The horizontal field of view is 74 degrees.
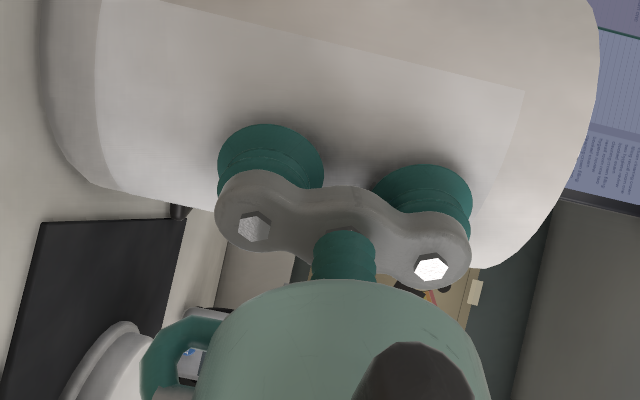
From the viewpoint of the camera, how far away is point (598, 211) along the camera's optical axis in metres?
0.590

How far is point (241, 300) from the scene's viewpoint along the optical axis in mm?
648

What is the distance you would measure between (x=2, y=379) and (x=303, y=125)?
13.2 cm

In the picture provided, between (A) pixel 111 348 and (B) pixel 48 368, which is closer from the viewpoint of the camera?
(B) pixel 48 368

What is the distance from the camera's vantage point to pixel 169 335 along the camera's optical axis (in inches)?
3.04

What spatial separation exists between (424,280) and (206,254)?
407 millimetres

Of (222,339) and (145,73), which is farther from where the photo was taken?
(145,73)

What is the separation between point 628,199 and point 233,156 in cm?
51.7

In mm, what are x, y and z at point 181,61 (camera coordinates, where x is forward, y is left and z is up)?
(123, 40, 40)

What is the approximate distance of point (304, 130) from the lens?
0.426 ft

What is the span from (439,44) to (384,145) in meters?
0.034

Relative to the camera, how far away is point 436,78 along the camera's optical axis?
0.126 meters

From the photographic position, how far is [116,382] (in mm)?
201

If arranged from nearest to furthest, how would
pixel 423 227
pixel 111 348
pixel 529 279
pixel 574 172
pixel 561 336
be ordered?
pixel 423 227 → pixel 111 348 → pixel 574 172 → pixel 561 336 → pixel 529 279

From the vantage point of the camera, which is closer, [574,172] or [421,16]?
[421,16]

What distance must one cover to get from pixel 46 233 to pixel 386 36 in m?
0.129

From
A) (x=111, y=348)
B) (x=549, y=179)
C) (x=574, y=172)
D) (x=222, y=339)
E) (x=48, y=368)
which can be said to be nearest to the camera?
(x=222, y=339)

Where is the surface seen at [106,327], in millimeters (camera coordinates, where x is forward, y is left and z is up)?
(221, 110, -66)

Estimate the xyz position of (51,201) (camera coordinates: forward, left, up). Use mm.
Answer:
(150, 94, -1)

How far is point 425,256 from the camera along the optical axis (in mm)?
113

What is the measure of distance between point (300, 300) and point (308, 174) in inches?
2.57

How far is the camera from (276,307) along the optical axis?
66 mm

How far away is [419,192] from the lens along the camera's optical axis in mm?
122
